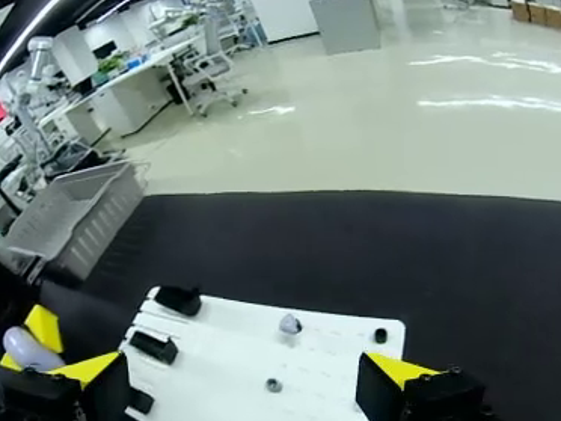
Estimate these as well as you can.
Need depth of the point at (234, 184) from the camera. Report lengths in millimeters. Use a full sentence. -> The estimated depth of the point at (234, 184) from the camera is 1981 millimeters.
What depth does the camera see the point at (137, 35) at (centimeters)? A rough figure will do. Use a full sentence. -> The depth of the point at (137, 35) is 504 centimeters.
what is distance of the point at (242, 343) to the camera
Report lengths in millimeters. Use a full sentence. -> The estimated depth of the point at (242, 343) from the camera is 283 millimeters.
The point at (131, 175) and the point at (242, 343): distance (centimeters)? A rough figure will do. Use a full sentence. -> The distance from the point at (131, 175) to the point at (242, 343) is 40 centimeters.
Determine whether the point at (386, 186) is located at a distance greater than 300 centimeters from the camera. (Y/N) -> N
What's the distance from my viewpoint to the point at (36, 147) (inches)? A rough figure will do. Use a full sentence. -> The z-distance from the camera to the point at (36, 147) is 91 inches.
